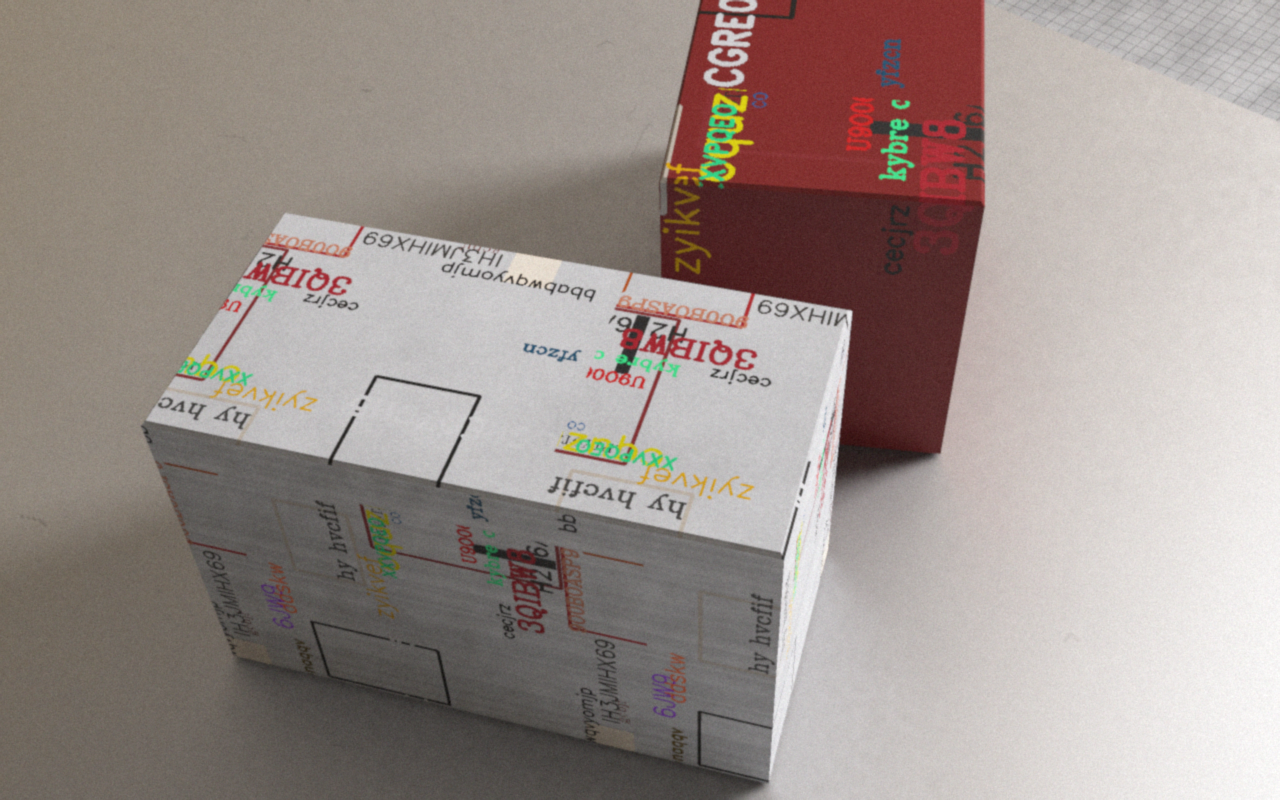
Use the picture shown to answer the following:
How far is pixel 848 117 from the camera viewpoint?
0.325 m

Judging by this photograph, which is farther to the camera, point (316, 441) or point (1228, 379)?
point (1228, 379)

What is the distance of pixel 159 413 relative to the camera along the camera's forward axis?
274 millimetres

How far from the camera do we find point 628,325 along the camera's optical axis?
11.26 inches

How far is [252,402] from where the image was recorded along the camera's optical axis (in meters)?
0.275

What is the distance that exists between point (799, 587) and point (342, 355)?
3.78 inches

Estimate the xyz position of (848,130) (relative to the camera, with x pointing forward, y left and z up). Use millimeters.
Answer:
(322, -44, 57)

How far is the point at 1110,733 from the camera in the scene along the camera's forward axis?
310 mm

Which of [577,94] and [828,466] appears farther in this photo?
[577,94]

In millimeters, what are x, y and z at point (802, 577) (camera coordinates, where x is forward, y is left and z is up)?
(290, -31, -34)

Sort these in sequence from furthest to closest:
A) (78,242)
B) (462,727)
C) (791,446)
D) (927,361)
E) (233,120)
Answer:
(233,120)
(78,242)
(927,361)
(462,727)
(791,446)

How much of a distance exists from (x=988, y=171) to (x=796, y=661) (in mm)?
180

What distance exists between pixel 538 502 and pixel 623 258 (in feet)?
0.539

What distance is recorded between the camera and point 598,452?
0.869ft

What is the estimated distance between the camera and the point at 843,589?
336mm

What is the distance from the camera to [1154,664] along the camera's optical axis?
1.052 feet

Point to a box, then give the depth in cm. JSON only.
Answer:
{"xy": [839, 184], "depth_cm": 31.0}

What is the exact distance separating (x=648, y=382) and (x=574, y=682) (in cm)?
6.3
